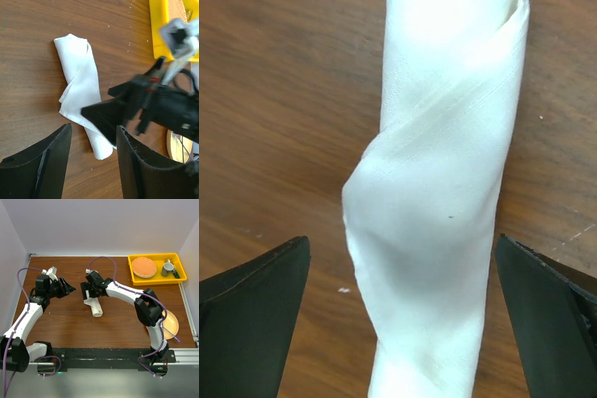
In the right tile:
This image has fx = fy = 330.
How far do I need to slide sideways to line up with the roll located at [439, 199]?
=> Best guess: 1.8 cm to the right.
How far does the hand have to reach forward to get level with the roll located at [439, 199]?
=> Roughly 2.2 cm ahead of the tips.
